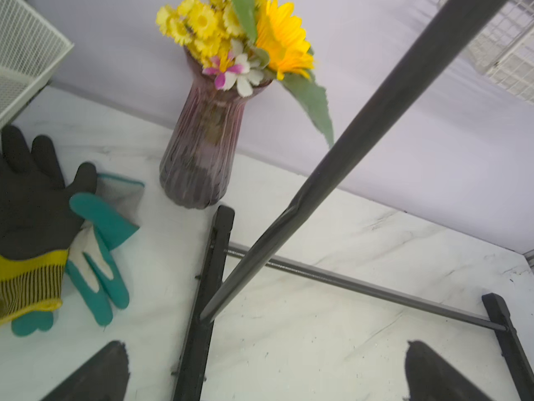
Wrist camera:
If I exchange the positions of the black-and-yellow work glove and the ribbed purple vase, which way does the ribbed purple vase travel in this photo, left or right? Return JSON. -> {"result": "left"}
If the wrist camera were remounted upside down, on which side of the gripper would the black-and-yellow work glove show up in its photos, right or left? Return JSON. -> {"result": "right"}
